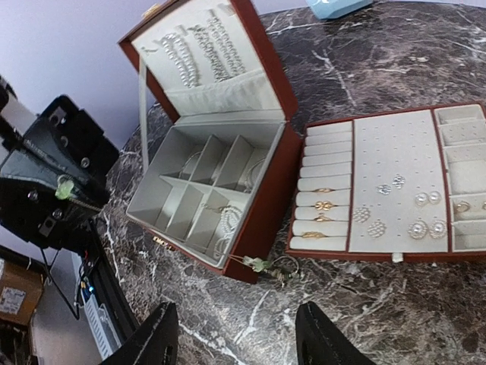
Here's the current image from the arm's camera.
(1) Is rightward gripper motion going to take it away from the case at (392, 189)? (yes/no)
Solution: No
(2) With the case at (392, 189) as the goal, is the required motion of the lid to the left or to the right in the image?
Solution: right
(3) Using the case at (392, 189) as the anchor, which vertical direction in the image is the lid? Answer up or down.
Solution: up
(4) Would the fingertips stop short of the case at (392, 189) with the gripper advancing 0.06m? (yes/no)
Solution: Yes
